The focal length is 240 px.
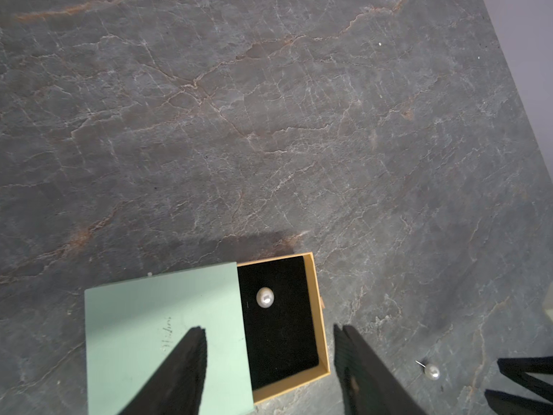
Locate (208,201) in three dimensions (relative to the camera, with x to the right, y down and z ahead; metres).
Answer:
(-0.059, -0.005, 0.206)

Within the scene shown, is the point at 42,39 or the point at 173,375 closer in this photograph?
the point at 173,375

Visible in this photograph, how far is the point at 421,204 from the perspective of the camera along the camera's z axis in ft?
1.003

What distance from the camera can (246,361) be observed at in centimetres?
16.3

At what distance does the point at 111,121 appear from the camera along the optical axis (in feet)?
0.616

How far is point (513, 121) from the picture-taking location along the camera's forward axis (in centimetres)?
42.8

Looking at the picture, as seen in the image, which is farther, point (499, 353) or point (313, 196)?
point (499, 353)

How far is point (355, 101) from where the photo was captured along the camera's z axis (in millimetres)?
293

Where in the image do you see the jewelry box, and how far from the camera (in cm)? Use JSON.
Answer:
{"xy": [162, 328], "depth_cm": 14.7}

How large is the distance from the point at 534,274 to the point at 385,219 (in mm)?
282

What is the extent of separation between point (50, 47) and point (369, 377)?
0.282 metres

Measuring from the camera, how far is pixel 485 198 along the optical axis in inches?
14.10

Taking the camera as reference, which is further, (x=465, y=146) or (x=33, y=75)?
(x=465, y=146)

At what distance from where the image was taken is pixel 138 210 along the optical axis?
0.184 m

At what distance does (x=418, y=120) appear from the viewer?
33.2 centimetres

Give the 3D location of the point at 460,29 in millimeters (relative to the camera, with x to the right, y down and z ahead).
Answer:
(308, -281, 416)

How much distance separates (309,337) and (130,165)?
0.192m

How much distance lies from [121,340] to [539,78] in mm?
682
